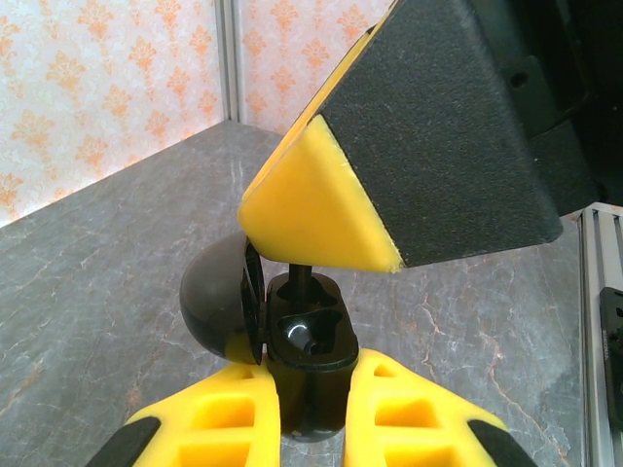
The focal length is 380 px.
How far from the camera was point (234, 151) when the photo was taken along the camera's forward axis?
2.392ft

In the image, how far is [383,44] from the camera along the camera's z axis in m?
0.065

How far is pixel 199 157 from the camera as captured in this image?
0.704m

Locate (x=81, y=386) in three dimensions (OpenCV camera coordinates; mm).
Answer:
(-205, 138, 344)

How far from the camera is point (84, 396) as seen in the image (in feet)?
1.108

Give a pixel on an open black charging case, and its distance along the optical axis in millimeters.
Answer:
(310, 336), 87 millimeters

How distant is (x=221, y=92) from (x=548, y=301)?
2.423 feet

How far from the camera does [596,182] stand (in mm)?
82

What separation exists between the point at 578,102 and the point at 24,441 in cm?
41.2

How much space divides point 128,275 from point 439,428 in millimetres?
462

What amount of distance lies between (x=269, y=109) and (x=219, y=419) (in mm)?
846

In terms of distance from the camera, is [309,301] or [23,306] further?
[23,306]

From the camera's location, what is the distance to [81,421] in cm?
32.0

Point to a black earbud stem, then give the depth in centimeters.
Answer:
[303, 277], 9.4 centimeters

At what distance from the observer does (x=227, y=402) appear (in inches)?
2.67

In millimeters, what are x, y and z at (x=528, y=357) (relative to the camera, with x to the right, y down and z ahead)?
(230, 128, 394)

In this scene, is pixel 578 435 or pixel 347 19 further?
pixel 347 19

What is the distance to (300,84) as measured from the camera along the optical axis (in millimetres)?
780

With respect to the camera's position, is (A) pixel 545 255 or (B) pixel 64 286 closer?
(B) pixel 64 286
